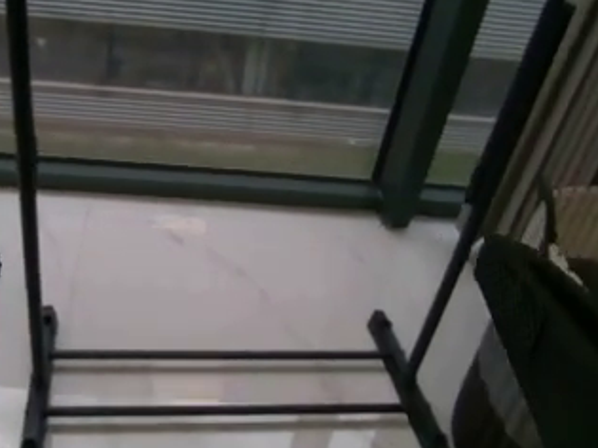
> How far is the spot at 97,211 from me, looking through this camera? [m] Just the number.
1.54
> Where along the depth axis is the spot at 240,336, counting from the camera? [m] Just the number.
1.28
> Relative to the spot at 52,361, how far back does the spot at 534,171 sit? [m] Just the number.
0.55
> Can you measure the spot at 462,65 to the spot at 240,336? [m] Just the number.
0.86
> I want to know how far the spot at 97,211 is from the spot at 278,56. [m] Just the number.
0.62
